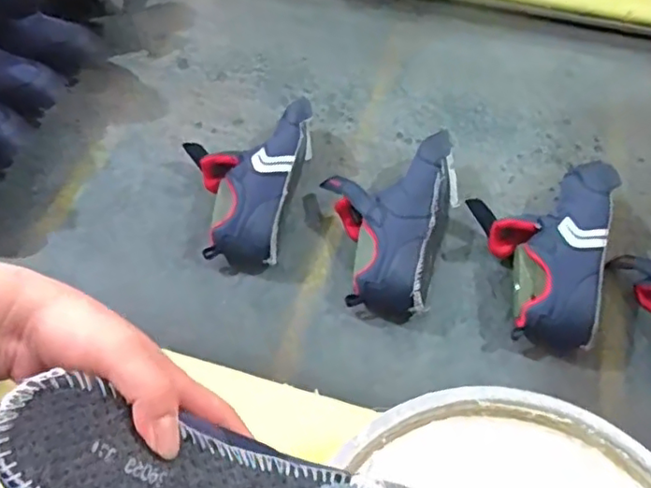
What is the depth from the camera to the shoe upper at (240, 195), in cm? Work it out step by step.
Edge pixels: (305, 98), (205, 258)
Actual span across the line of sight ≈ 24.3 cm
Span in pixels = √((305 - 205)² + (258 - 98)²) = 189 px
Focal length ≈ 610 px
Distance from the camera = focal length · actual span / span in pixels = 610 · 24.3 / 189 = 78.4 cm
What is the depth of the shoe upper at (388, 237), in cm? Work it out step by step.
Edge pixels: (424, 140), (423, 310)
Actual span across the line of sight ≈ 21.2 cm
Span in pixels = √((424 - 423)² + (310 - 140)²) = 170 px
Distance from the camera = focal length · actual span / span in pixels = 610 · 21.2 / 170 = 76.1 cm
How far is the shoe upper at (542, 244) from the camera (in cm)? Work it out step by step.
Edge pixels: (574, 166), (573, 349)
Actual span across the line of sight ≈ 22.1 cm
Span in pixels = √((574 - 573)² + (349 - 166)²) = 183 px
Distance from the camera = focal length · actual span / span in pixels = 610 · 22.1 / 183 = 73.7 cm
